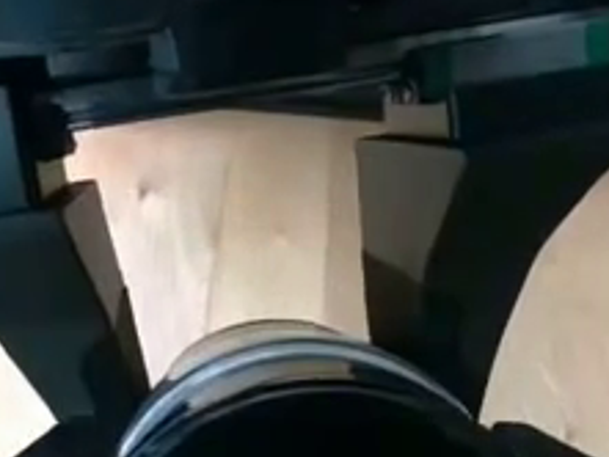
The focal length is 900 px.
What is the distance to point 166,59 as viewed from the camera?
11.8 centimetres

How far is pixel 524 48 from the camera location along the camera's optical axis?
0.126 metres

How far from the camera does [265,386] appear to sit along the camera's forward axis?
0.268 ft

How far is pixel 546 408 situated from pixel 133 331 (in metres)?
0.249

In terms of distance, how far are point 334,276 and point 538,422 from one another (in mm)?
99

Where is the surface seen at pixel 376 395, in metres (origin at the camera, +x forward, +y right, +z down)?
(0.081, 0.006, 0.015)

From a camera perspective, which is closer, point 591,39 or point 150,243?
point 591,39

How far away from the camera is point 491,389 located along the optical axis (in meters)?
0.354

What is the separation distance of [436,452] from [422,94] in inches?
2.47

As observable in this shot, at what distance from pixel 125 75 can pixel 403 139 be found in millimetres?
45

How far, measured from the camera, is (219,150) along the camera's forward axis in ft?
1.378

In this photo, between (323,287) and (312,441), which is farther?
(323,287)

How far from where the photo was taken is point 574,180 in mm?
125

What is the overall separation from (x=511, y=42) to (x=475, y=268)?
1.22 inches

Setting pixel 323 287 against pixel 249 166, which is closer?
pixel 323 287

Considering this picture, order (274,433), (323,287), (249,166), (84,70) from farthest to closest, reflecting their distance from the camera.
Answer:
(249,166)
(323,287)
(84,70)
(274,433)

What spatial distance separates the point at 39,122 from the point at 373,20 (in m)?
0.046

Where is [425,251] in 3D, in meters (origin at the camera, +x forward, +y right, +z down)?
(0.132, 0.017, 0.004)

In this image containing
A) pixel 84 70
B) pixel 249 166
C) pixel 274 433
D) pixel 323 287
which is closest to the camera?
pixel 274 433

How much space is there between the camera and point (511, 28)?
12.7cm

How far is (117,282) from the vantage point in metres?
0.137

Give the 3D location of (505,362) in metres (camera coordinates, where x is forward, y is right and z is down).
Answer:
(0.363, 0.078, 0.054)

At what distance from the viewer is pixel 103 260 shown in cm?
13.1
